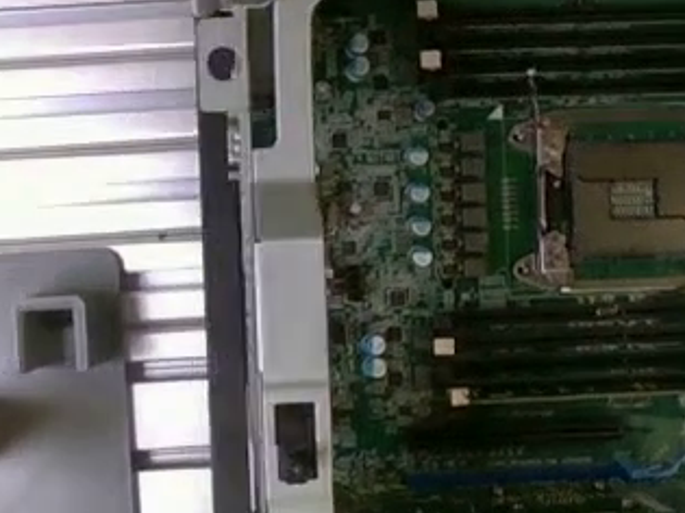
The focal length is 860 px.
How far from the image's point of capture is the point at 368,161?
1.207 ft

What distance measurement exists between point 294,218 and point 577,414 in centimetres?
21.3

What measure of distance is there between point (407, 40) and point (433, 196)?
0.066m

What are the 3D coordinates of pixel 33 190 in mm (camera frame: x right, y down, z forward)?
(-134, -29, 360)

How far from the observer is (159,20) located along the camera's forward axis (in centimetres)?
36.8

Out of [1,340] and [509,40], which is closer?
[1,340]

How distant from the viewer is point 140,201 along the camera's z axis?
36.7 centimetres

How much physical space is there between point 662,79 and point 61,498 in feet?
1.025

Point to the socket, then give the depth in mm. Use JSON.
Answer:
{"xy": [638, 196], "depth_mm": 380}

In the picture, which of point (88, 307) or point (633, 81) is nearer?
point (88, 307)

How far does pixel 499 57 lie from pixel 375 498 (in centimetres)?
19.0

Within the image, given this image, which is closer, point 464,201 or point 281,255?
point 281,255

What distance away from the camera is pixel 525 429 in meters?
0.372

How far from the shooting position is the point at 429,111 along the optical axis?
0.365m

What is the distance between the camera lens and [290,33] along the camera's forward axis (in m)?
0.225

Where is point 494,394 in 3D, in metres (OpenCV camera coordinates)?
(0.061, 0.057, 0.358)

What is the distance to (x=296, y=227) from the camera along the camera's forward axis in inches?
8.25

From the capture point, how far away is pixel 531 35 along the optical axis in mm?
377
